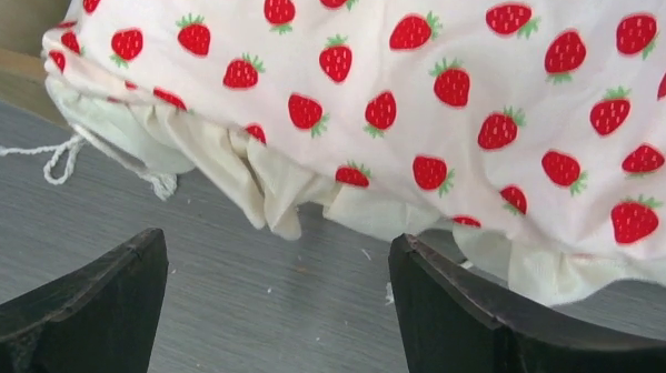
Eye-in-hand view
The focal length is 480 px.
Could you estimate how far the strawberry-print blanket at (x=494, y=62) is from the camera in mm? Leave out the unit.
194
Relative to the gripper, how far over to the left or right is the strawberry-print blanket in mm?
right by 88
